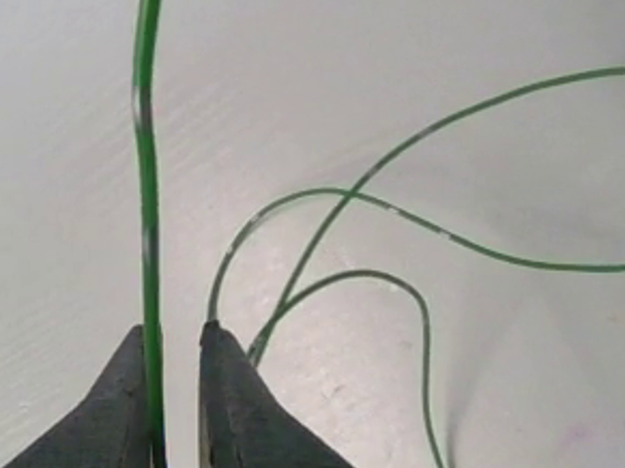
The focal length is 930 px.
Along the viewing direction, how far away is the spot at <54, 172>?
About 30.3cm.
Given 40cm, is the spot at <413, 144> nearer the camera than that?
yep
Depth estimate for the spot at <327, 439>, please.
The camera is 25.3cm from the spot at <327, 439>.
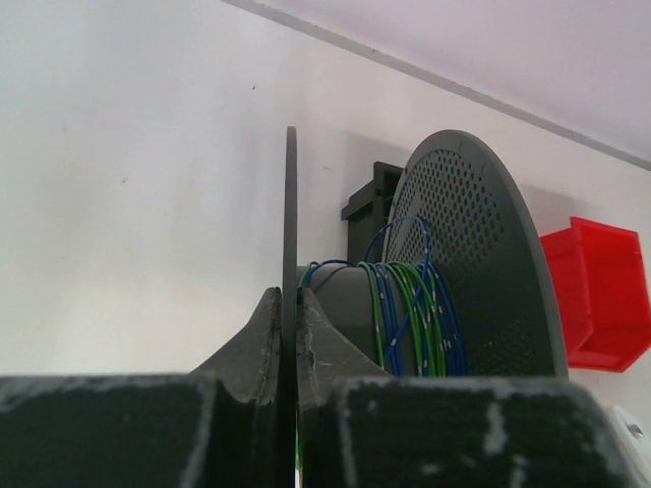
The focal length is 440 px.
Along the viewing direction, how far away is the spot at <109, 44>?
About 43.9cm.
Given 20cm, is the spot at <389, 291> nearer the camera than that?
yep
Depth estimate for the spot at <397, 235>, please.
The camera is 22.7cm from the spot at <397, 235>.
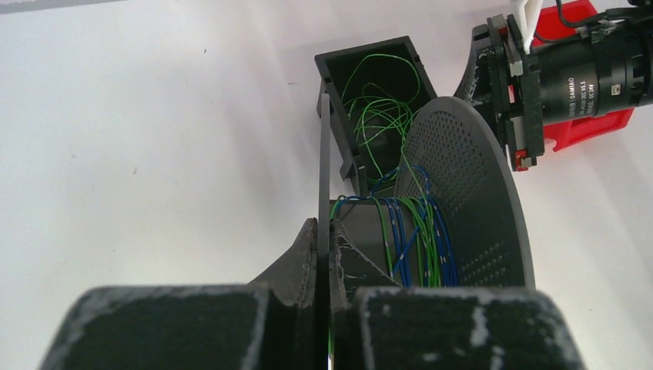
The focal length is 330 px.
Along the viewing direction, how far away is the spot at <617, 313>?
About 40.8cm.
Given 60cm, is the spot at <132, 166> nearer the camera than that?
yep
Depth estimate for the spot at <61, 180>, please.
The camera is 37.6cm from the spot at <61, 180>.
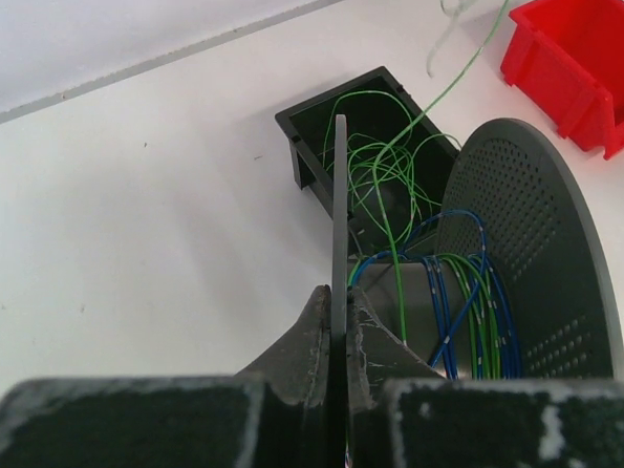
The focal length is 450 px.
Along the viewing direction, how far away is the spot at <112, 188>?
About 48.3cm.
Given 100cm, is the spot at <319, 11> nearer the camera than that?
yep
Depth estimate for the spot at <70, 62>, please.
The camera is 53.8cm from the spot at <70, 62>.
